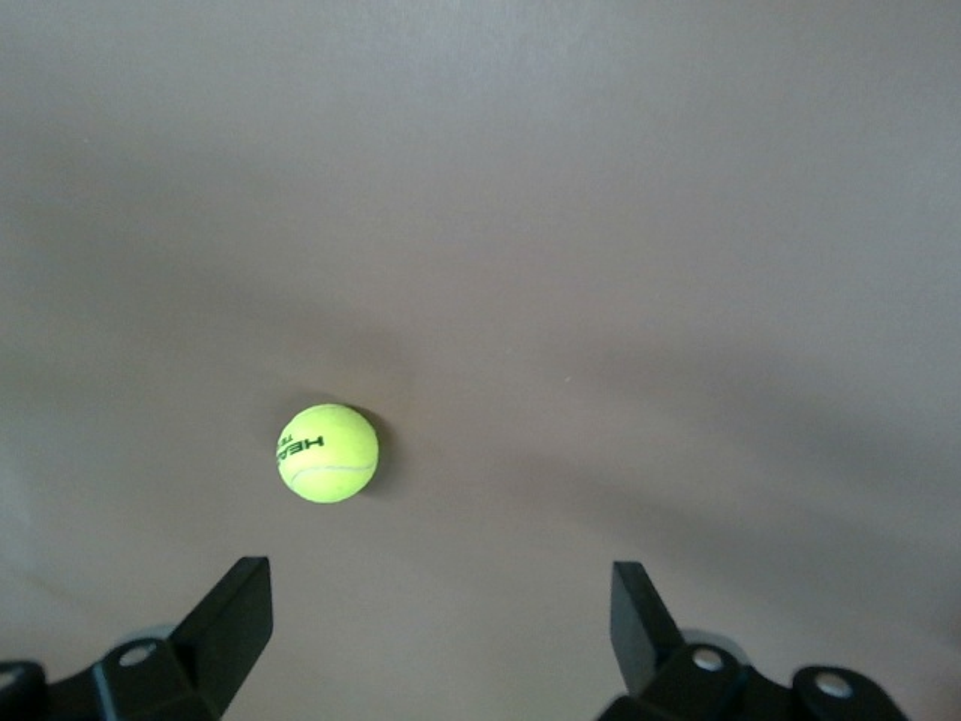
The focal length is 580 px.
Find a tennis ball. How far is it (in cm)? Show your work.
Pixel: (328, 443)
Endpoints: (277, 453), (377, 453)
Size in the image = 377 - 277 = 100 px
Physical size ≈ 6.6 cm
Depth = focal length · physical size / size in the image = 580 · 6.6 / 100 = 38.3 cm
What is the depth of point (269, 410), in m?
0.425
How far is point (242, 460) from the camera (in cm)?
44.4
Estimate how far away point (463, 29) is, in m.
0.322
